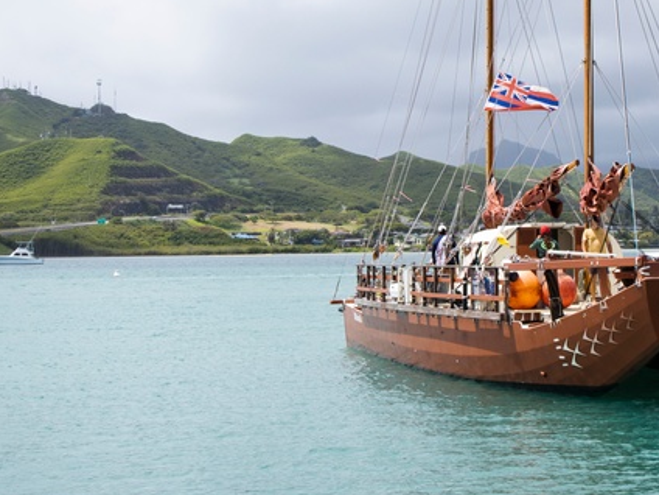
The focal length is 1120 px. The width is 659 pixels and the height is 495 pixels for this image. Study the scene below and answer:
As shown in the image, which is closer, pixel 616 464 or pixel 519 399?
pixel 616 464

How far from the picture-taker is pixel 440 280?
35.8 meters

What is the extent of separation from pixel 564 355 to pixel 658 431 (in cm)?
309

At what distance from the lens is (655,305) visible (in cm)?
2357

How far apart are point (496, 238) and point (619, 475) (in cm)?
1283

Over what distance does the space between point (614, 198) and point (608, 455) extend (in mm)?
9467

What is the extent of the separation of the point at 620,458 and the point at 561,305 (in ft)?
21.1

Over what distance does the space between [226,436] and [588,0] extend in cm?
1570

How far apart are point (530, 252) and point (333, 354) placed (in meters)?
16.8

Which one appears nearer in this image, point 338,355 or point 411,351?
point 411,351

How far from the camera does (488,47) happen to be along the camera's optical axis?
139 feet

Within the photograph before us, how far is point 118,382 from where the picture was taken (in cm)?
3881

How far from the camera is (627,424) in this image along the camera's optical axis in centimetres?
2480

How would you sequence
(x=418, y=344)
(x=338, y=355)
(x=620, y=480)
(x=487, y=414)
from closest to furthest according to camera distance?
(x=620, y=480) → (x=487, y=414) → (x=418, y=344) → (x=338, y=355)

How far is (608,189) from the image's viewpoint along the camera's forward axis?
1140 inches

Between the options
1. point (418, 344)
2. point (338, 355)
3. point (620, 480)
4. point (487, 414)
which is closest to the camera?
point (620, 480)

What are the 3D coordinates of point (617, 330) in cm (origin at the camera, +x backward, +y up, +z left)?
(-2450, -184, -637)

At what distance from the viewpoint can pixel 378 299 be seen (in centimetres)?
3923

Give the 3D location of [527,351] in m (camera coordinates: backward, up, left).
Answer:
(-27.17, -2.51, -4.83)

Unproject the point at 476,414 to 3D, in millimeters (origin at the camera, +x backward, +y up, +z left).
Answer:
(-26461, -3910, -3473)

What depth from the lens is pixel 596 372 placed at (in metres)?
25.8

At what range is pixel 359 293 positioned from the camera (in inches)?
1684
